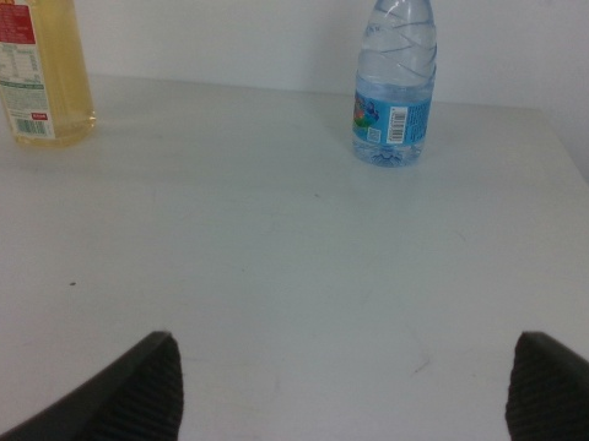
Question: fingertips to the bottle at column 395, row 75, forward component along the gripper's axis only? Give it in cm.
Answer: The gripper's remaining advance to be level with the bottle at column 395, row 75 is 35.5 cm.

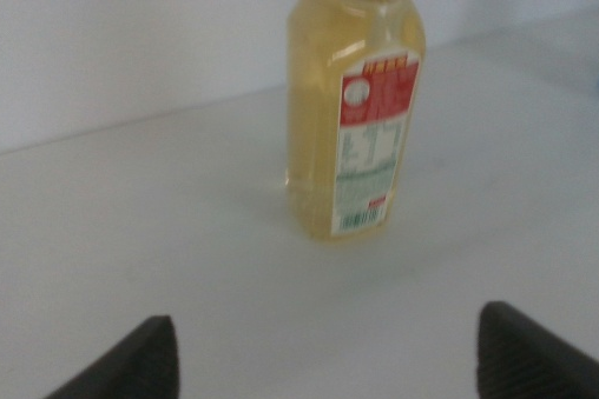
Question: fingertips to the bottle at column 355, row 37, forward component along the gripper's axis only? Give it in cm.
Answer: The gripper's remaining advance to be level with the bottle at column 355, row 37 is 14.9 cm.

